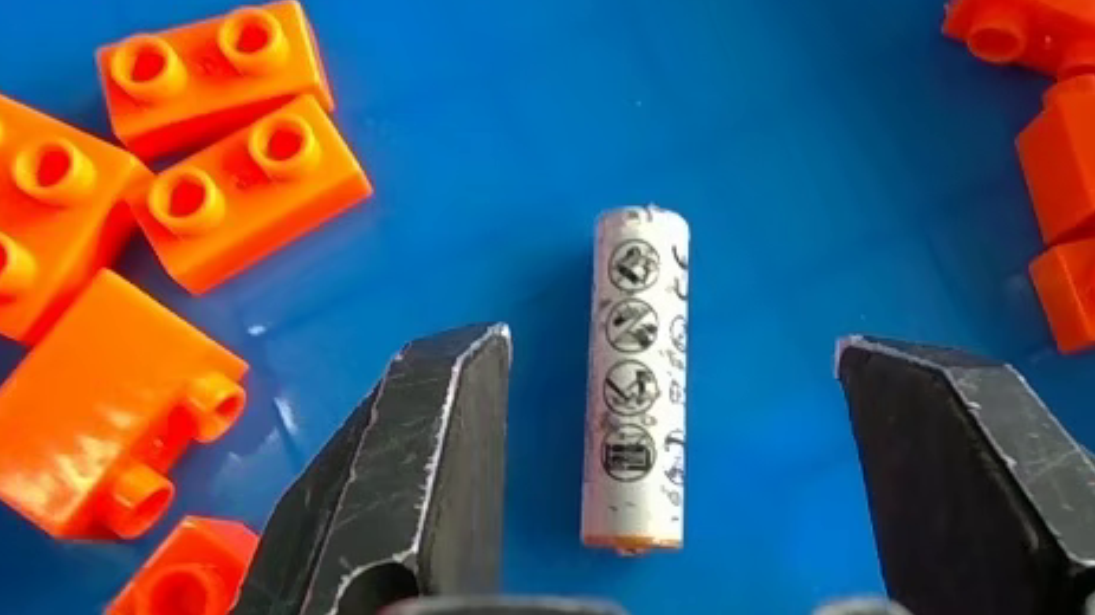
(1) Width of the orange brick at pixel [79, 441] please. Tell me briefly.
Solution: From the image, the width of the orange brick at pixel [79, 441] is estimated at 2.9cm.
